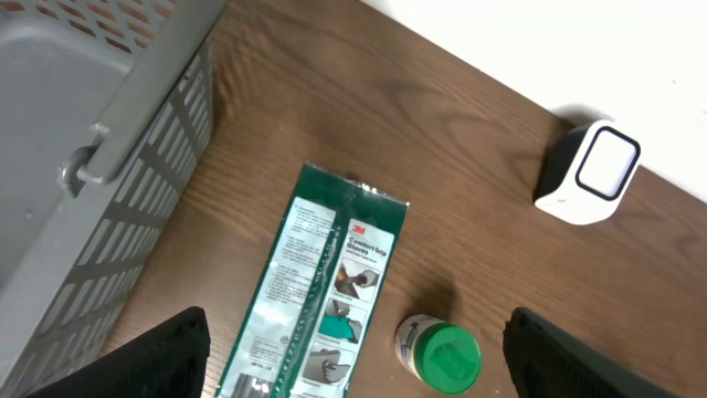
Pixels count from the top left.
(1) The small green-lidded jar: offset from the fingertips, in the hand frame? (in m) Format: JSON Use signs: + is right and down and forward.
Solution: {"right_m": 0.082, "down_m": 0.222, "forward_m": 0.184}
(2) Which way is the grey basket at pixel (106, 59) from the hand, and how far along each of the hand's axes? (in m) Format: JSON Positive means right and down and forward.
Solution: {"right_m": -0.263, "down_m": -0.041, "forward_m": 0.329}
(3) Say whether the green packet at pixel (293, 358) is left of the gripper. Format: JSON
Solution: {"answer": true}
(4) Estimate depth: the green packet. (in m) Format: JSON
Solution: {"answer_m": 0.385}
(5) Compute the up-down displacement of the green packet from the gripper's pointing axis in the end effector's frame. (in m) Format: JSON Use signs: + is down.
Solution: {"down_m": 0.251}
